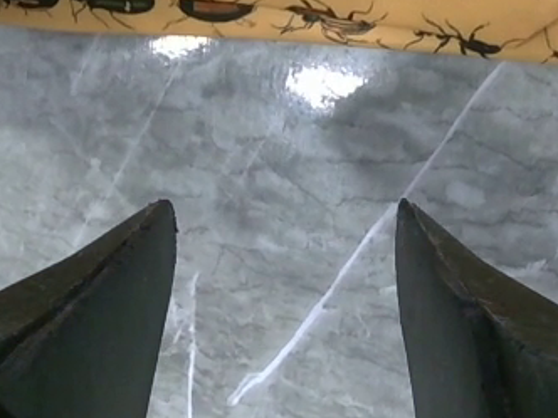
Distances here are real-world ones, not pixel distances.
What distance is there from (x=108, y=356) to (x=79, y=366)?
0.012 metres

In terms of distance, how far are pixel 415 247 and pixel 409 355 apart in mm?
23

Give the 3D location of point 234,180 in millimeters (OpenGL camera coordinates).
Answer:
(-13, 9, -203)

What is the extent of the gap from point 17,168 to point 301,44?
0.412 feet

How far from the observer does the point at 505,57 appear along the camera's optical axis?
150mm

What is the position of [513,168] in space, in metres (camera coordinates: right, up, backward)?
(0.059, 0.010, -0.163)

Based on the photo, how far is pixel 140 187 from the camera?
0.221m

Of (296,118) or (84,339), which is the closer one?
(84,339)

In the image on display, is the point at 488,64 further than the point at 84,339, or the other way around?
the point at 488,64

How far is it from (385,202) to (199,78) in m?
0.066

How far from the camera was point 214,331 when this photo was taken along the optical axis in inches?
8.99

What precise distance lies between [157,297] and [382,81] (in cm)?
8.0

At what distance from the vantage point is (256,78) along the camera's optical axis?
18.7 centimetres

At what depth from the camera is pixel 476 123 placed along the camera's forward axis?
0.163 metres

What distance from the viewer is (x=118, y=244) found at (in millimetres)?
120

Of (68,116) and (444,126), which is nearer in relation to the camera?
(444,126)

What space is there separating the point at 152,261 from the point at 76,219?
11.9cm

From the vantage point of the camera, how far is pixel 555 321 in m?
0.083

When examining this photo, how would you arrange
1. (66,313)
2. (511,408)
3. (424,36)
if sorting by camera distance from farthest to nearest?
(424,36) > (66,313) > (511,408)

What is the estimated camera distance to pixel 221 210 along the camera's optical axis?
0.209 m

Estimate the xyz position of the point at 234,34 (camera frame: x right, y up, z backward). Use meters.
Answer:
(-0.012, 0.049, -0.181)

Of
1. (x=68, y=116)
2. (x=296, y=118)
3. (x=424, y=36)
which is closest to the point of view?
(x=424, y=36)

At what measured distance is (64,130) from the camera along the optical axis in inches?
8.94
